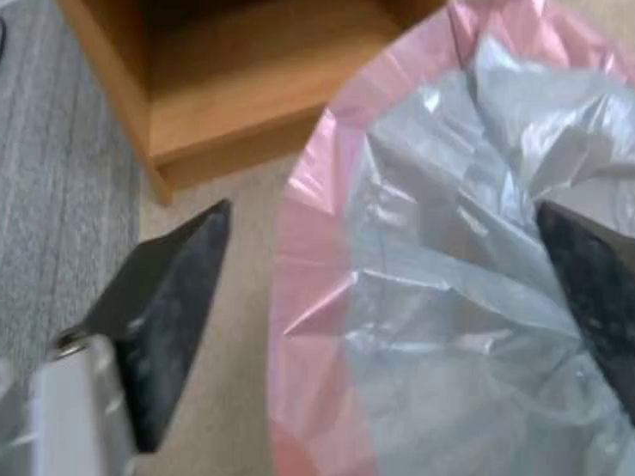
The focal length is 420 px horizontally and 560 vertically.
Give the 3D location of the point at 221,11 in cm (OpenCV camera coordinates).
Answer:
(-14.3, -25.3, 62.4)

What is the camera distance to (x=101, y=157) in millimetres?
617

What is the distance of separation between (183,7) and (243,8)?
95 mm

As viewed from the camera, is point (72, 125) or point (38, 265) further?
point (72, 125)

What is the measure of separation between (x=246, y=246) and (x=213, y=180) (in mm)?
94

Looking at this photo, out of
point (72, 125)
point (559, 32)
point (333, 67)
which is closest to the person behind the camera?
point (559, 32)

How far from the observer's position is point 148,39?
1.962 ft

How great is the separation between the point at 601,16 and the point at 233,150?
24.47 inches

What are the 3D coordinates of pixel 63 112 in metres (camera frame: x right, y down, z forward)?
(-0.394, -0.146, 0.669)

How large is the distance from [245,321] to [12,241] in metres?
0.335

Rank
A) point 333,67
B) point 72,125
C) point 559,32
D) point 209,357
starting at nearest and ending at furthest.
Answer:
1. point 559,32
2. point 209,357
3. point 333,67
4. point 72,125

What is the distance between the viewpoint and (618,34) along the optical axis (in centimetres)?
63.3

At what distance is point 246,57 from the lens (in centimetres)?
57.2

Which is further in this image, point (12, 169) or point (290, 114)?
point (12, 169)

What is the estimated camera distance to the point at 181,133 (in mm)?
522

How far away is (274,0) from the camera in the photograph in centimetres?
62.1

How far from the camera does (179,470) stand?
1.399 ft

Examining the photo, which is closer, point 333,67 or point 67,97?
point 333,67

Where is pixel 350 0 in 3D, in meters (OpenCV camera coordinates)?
(0.048, -0.262, 0.603)

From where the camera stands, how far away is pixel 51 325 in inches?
20.07

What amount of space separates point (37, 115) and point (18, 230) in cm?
17.2

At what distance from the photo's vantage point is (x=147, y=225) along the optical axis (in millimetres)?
555

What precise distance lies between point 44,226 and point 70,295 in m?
0.103
